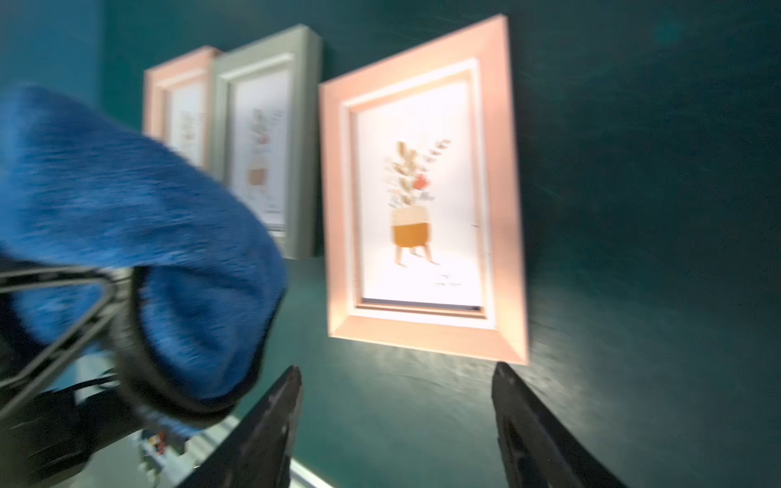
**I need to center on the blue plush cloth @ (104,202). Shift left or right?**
left

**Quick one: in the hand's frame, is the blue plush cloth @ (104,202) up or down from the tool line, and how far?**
Up 5.1 centimetres

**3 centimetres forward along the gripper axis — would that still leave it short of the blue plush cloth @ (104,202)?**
Yes

